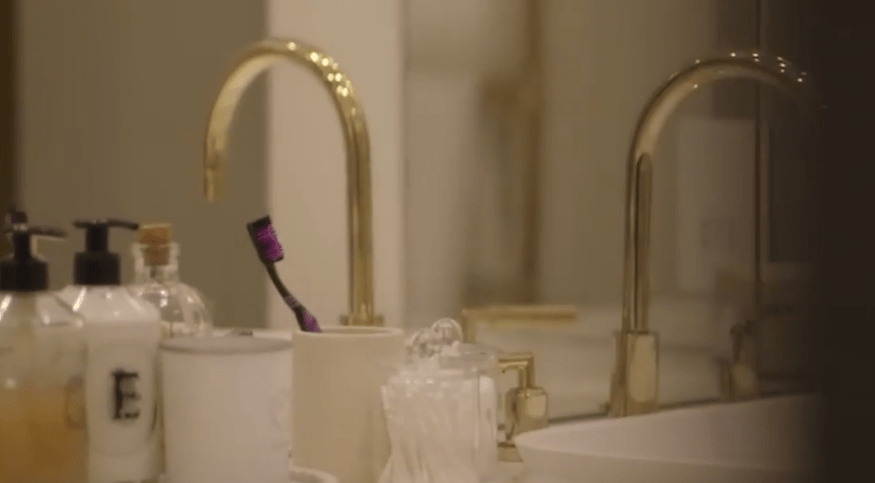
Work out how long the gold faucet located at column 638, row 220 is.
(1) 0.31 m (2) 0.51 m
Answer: 1
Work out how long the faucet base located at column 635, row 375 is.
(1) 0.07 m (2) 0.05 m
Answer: 1
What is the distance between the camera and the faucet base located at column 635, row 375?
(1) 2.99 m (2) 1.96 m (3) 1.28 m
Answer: 3
